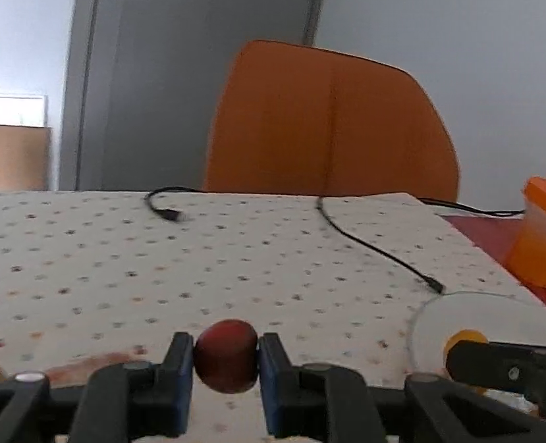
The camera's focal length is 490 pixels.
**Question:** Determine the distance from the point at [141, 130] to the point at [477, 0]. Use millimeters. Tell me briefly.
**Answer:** The straight-line distance between the point at [141, 130] and the point at [477, 0] is 1170 mm.

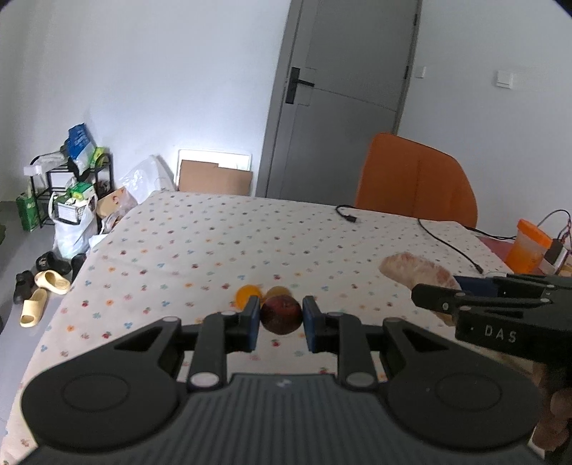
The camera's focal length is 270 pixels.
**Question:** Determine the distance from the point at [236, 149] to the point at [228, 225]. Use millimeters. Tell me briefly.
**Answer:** The straight-line distance between the point at [236, 149] and the point at [228, 225] is 1337 mm.

